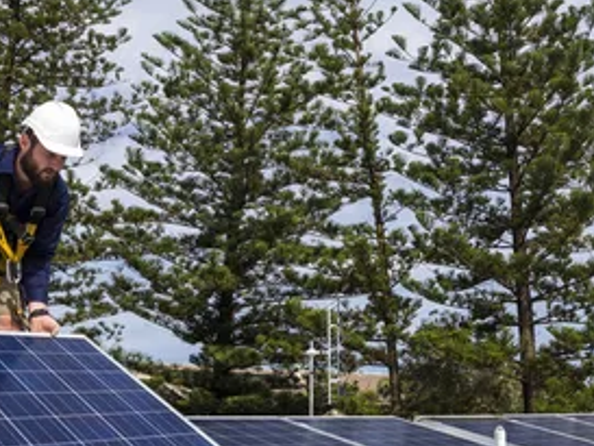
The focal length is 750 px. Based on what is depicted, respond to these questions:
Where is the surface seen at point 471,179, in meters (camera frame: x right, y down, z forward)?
(4.55, -1.13, 20.27)

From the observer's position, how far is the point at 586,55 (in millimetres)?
20076

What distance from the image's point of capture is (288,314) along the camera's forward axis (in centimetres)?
2080

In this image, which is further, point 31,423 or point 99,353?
point 99,353

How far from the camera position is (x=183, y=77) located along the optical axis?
21.9 m

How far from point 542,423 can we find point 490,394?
14.7 m

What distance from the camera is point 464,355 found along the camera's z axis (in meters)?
18.7

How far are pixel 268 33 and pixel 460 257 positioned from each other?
28.8 feet

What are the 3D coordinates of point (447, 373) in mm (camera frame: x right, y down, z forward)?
(4400, 4450, 22390)

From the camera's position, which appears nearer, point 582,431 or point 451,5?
point 582,431

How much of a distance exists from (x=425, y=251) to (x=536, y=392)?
474cm

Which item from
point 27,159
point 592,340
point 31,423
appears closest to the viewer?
point 31,423

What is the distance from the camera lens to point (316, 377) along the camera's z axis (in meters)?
21.0

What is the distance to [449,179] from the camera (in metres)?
20.1

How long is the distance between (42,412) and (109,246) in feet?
57.1

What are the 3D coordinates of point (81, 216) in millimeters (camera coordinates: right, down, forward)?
(-5995, -181, 20456)

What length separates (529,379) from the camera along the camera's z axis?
19.4m

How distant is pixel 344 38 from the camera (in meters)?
22.4

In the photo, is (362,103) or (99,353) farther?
(362,103)

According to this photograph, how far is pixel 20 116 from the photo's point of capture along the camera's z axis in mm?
19373

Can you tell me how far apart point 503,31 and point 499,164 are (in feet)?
12.0

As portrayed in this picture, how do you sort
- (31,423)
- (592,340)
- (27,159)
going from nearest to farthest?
(31,423)
(27,159)
(592,340)

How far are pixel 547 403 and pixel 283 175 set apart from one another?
9.37 meters
